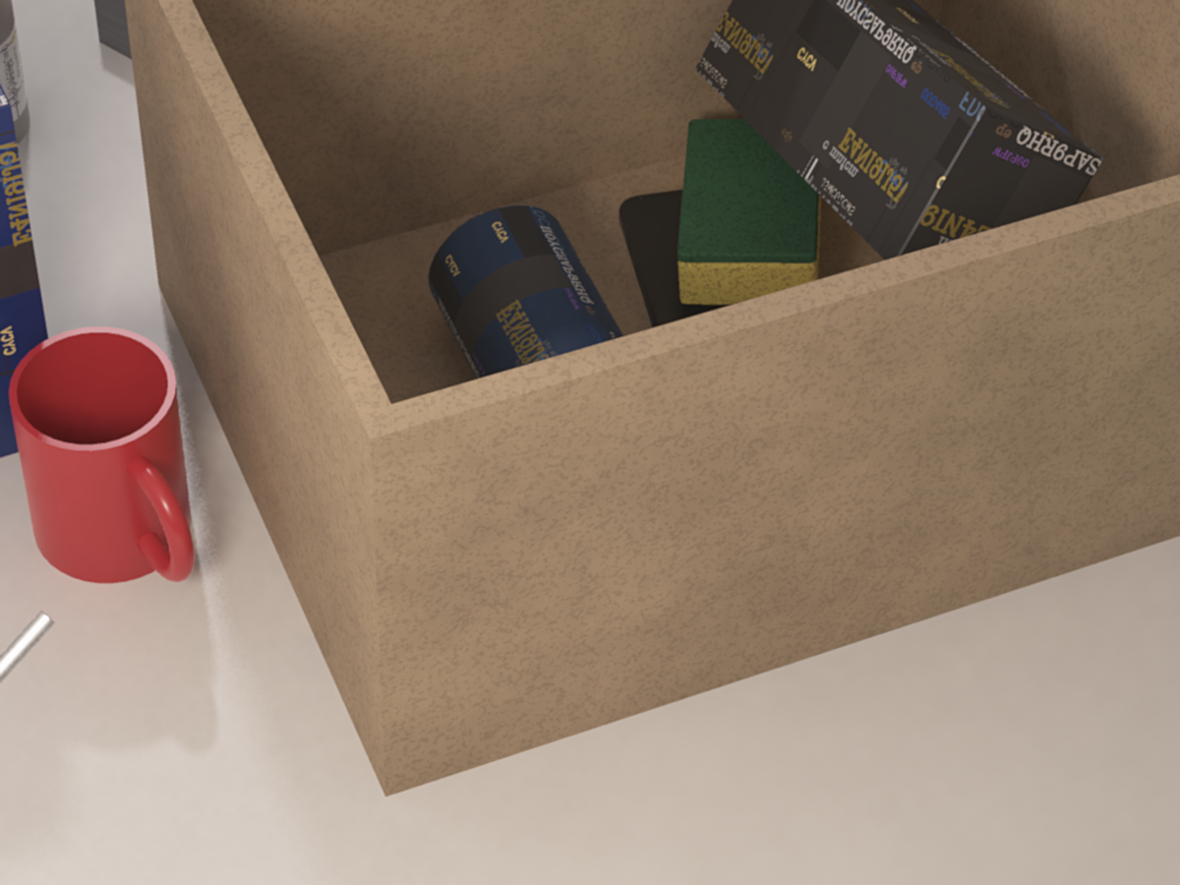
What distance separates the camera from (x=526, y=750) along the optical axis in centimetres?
121.8

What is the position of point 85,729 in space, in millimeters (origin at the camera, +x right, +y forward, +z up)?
(-204, 1219, -116)

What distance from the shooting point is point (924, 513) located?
1207 mm

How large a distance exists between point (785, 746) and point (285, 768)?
0.661 ft

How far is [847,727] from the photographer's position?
1230 mm

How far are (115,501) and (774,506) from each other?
27.2 centimetres

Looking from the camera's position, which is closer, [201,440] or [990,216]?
[990,216]

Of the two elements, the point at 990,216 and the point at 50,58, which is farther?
the point at 50,58

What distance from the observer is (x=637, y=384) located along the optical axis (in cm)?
107.1

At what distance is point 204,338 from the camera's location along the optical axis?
130.1cm

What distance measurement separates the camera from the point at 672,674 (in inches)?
48.01

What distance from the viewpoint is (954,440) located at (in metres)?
1.18

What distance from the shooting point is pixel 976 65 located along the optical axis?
127.3 cm

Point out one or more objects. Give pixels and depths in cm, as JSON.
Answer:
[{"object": "sponge", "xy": [742, 217], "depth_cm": 135.1}]

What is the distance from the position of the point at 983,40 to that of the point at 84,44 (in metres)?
0.44

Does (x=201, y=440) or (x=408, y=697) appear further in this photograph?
(x=201, y=440)

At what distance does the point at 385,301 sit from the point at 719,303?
152 millimetres

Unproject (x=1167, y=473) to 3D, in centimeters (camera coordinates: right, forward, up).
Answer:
(24.1, 125.8, -1.3)
